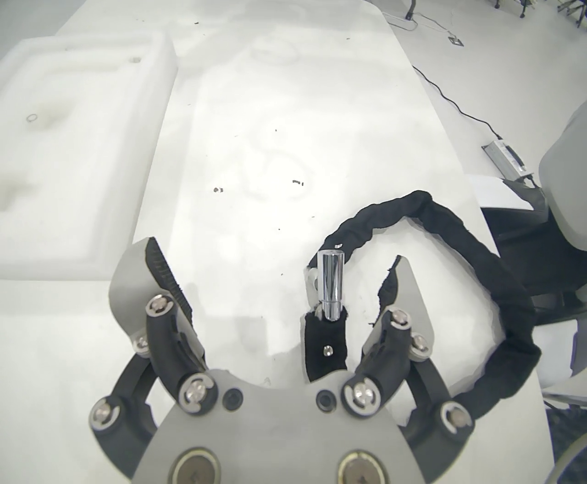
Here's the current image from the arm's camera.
Which is at less depth: the spot at pixel (192, 356) or the foam tray at (69, 161)?
=> spot at pixel (192, 356)
Tell me how far into the scene the spot at pixel (402, 15) sits, measured from the camera. Measure in mm. Number only.
=> 1761
Checking: how far is the spot at pixel (496, 167) from my camera right now? Measure in mm. Number only.
=> 1145
please estimate depth for the spot at pixel (222, 105)
Measure in mm. Number only.
=> 264
Seen from the camera, which is farther off, the spot at pixel (75, 293) or the spot at pixel (282, 24)?
=> spot at pixel (282, 24)
